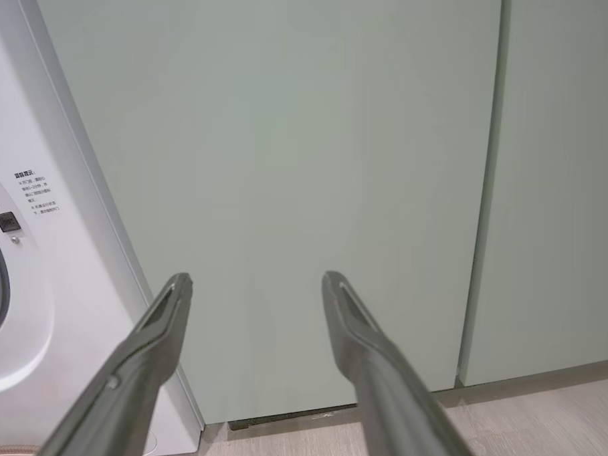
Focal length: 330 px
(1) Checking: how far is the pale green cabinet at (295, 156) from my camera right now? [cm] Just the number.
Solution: 36.4
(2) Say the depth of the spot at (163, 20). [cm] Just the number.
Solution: 29.5
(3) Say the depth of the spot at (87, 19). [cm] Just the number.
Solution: 28.2
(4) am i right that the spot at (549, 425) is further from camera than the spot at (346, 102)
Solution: Yes.
